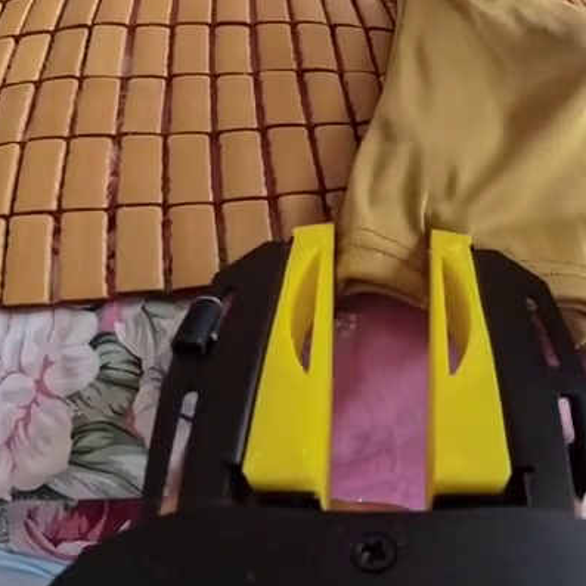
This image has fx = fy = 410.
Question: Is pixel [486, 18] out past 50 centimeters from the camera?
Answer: No.

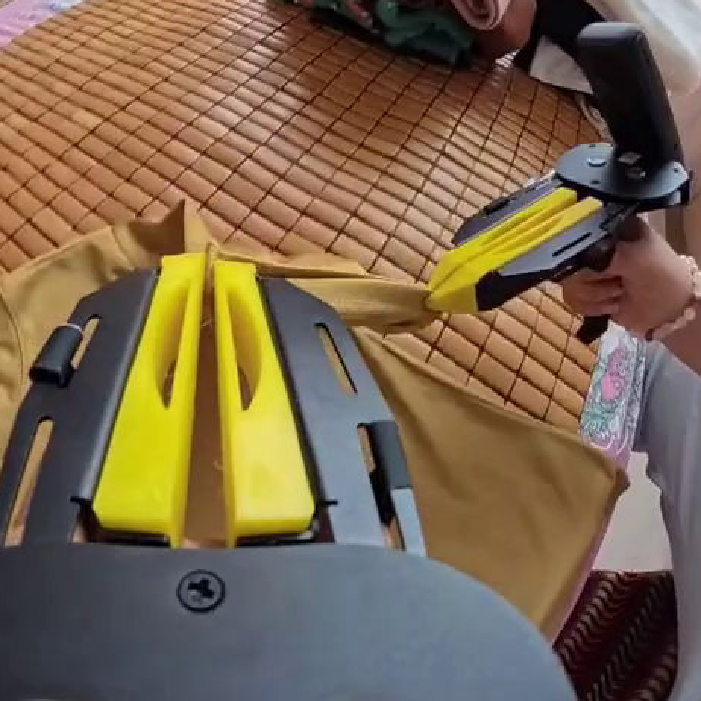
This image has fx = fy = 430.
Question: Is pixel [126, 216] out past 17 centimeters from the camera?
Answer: Yes.

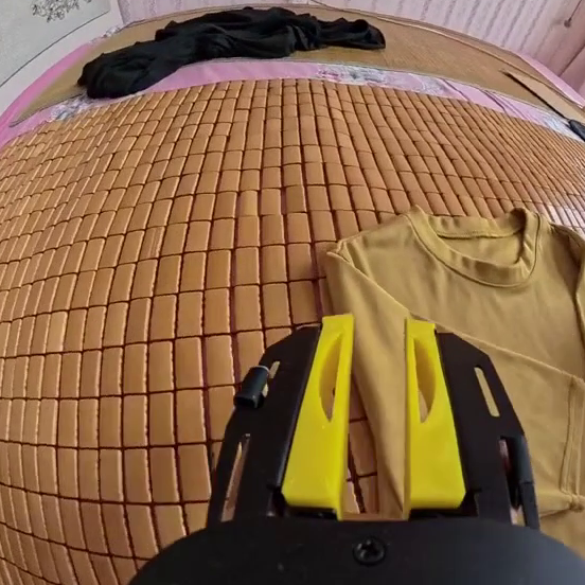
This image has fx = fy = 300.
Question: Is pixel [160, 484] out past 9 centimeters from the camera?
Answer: Yes.

